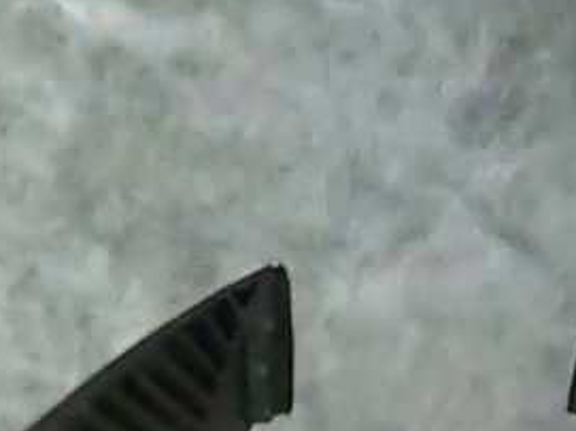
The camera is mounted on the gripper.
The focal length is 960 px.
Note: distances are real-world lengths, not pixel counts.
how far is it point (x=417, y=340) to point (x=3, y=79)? 9.2 cm
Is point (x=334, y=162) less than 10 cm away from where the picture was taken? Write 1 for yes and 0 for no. 0
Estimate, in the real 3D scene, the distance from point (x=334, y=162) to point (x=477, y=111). 2.8 cm
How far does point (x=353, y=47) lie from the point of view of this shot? 17.1 cm
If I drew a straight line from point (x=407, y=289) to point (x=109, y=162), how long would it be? 6.2 cm
